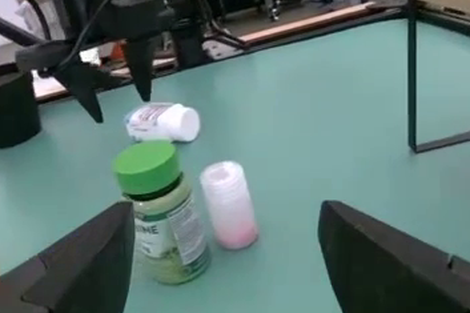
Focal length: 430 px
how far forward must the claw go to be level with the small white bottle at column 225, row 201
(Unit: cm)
17.8 cm along the approach axis.

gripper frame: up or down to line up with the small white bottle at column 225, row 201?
Shift down.

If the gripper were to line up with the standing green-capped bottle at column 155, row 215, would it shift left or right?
Left for the standing green-capped bottle at column 155, row 215.

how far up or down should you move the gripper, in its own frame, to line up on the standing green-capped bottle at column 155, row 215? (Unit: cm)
The gripper should go 8.9 cm down.

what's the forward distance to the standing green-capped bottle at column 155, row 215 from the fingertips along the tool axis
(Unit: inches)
6.1 in along the approach axis.

